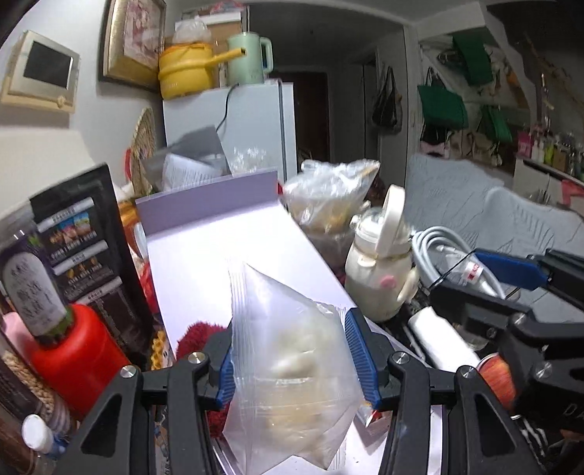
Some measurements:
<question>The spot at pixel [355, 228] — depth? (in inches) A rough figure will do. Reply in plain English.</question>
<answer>Measured from the camera, the spot at pixel [355, 228] is 12 in away.</answer>
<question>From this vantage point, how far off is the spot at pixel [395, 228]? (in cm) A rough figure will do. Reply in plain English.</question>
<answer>Measured from the camera, the spot at pixel [395, 228] is 26 cm away.</answer>
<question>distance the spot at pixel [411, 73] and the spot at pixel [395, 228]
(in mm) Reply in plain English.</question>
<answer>The 3D distance between the spot at pixel [411, 73] and the spot at pixel [395, 228] comes to 1866 mm.</answer>
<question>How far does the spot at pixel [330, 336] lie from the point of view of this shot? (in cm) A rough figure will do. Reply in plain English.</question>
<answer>Seen from the camera, the spot at pixel [330, 336] lies at a depth of 11 cm.</answer>
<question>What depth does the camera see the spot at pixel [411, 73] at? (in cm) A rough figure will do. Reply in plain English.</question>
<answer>In this image, the depth of the spot at pixel [411, 73] is roughly 136 cm.</answer>
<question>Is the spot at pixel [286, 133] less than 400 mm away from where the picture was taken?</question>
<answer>nope</answer>
